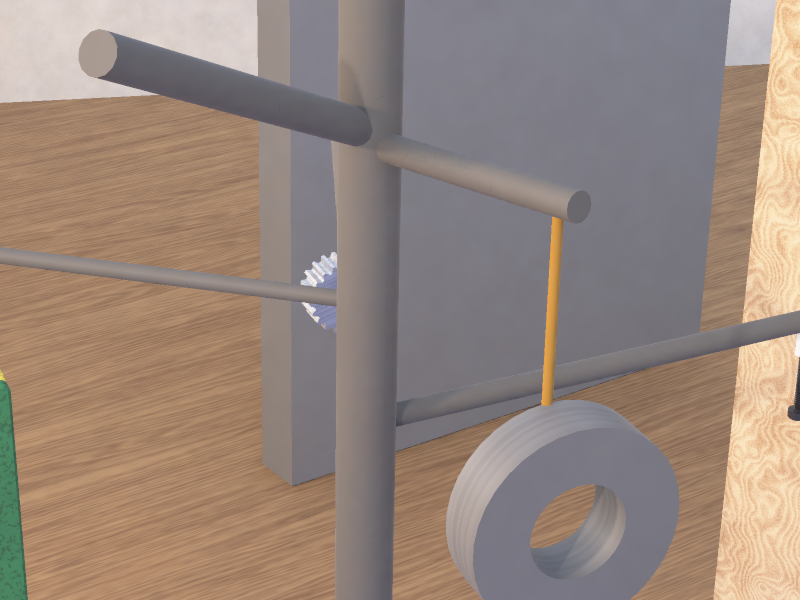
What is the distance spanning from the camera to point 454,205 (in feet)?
7.80

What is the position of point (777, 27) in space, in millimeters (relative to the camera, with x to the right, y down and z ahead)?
(173, -125, 848)

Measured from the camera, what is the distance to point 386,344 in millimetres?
605

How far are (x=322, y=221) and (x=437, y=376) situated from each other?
321 millimetres

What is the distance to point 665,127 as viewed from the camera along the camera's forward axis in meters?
2.56

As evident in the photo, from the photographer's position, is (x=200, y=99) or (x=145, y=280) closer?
(x=200, y=99)

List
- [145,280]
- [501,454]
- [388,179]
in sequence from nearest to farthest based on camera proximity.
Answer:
[501,454] → [388,179] → [145,280]

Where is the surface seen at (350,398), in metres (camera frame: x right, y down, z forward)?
(-0.016, 0.033, 0.612)

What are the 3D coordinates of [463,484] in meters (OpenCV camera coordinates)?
(0.019, 0.054, 0.543)

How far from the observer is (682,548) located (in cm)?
226.7

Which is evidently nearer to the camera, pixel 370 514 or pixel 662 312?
pixel 370 514

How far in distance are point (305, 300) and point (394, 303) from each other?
0.03m

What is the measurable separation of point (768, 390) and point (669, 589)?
131.8 cm

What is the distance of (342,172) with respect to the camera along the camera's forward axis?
58.3 cm

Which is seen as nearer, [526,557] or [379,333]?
[526,557]

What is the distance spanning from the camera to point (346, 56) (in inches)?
22.29

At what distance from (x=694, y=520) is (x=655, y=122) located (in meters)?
0.57

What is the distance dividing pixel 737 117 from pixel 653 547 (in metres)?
3.32

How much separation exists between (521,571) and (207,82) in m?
0.17

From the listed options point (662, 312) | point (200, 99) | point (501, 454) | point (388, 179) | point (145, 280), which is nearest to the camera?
point (200, 99)

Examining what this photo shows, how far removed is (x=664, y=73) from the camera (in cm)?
252.4

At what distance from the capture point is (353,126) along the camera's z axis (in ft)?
1.84

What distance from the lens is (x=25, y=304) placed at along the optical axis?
2.89 m
